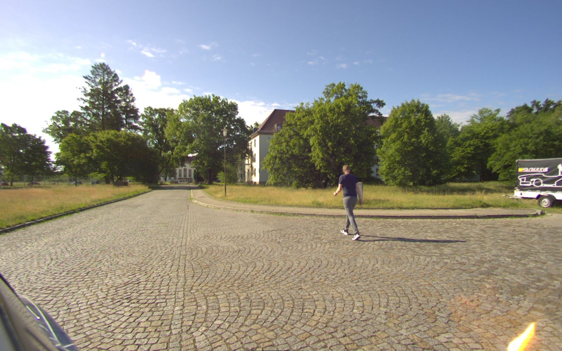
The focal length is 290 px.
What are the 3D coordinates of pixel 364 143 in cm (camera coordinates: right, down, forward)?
(966, -327, 3194)

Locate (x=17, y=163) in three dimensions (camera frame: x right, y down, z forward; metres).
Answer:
(-46.07, -1.84, 51.91)

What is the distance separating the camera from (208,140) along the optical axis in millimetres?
52672

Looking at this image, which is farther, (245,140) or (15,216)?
(245,140)

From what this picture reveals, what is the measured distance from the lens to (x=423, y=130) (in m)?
39.1

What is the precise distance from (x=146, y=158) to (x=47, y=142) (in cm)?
1779

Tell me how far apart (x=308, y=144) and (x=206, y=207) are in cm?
1794

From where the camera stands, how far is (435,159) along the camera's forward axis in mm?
41000

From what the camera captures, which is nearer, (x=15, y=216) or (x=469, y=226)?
(x=469, y=226)

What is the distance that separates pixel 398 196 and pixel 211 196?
1640 centimetres

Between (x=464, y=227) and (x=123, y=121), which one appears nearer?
(x=464, y=227)

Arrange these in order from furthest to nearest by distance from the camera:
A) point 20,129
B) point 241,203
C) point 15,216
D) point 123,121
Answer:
point 123,121 > point 20,129 > point 241,203 > point 15,216

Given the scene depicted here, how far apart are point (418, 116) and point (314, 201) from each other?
31205 millimetres

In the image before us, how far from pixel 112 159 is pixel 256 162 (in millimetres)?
29606

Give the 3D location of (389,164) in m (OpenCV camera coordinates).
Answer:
(16.05, -1.43, 41.50)

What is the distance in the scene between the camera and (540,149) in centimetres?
4242

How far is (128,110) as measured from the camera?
234 feet

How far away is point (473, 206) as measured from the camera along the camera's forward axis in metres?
13.3

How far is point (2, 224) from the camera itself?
31.9ft

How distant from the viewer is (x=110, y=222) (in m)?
10.4

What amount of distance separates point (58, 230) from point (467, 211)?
48.6 ft

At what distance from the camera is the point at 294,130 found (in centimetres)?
3358

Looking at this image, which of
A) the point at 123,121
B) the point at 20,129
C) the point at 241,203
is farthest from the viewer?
the point at 123,121
